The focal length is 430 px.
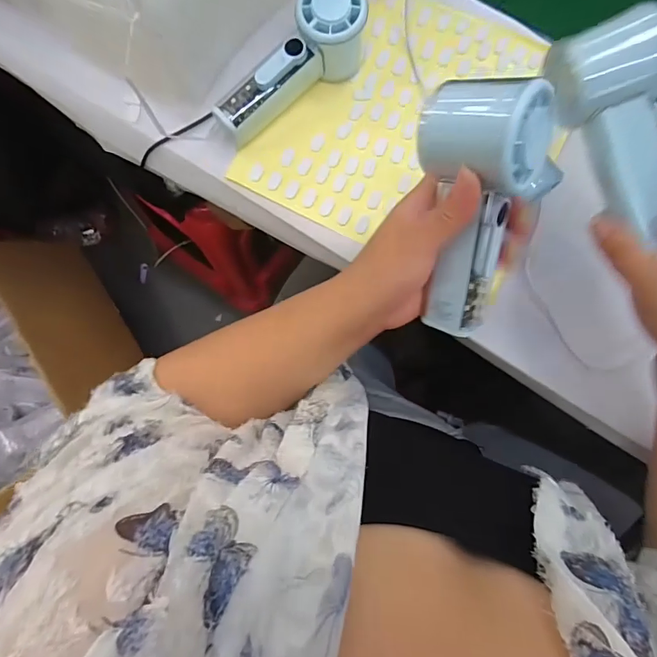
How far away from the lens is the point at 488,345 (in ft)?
1.348

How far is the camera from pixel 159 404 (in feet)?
0.984

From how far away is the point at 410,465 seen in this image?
1.439ft

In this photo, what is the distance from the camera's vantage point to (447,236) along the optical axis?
255mm

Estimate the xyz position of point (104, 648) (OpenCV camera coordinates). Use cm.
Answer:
(-6.5, 9.2, 12.5)

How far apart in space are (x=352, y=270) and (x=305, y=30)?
21.5 centimetres

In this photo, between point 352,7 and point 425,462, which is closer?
point 352,7

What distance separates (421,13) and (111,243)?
0.972m

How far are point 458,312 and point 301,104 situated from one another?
247 mm

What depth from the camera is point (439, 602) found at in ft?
0.706

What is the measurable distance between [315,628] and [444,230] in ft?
0.675

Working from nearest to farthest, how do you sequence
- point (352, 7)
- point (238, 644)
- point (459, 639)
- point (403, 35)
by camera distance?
1. point (238, 644)
2. point (459, 639)
3. point (352, 7)
4. point (403, 35)

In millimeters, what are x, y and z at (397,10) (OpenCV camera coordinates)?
(65, -298, 406)

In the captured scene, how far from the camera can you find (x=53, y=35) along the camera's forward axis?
0.383 m

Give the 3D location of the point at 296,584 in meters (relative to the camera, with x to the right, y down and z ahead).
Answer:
(-0.014, 0.109, 0.185)

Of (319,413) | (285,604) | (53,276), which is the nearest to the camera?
(285,604)

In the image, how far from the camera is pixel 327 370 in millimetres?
335

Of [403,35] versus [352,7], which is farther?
[403,35]

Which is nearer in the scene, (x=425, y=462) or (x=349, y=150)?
(x=349, y=150)

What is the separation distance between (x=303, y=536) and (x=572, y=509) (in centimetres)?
19.6

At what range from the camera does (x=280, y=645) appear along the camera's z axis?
0.162m

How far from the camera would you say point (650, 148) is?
0.906 ft

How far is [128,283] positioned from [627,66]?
1149 millimetres
